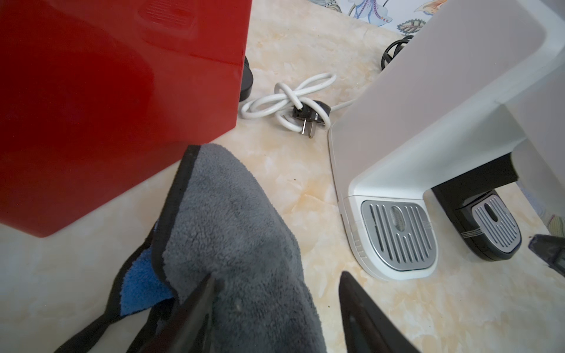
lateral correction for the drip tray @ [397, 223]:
right
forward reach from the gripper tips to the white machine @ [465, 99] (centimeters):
7.8
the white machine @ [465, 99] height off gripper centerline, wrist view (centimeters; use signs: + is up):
6.9
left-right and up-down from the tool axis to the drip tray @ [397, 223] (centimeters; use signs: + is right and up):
[13.5, -6.4]
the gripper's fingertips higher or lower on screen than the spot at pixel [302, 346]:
higher
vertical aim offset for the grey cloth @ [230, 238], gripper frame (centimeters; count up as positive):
1.8
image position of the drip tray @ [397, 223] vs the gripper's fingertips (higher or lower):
higher
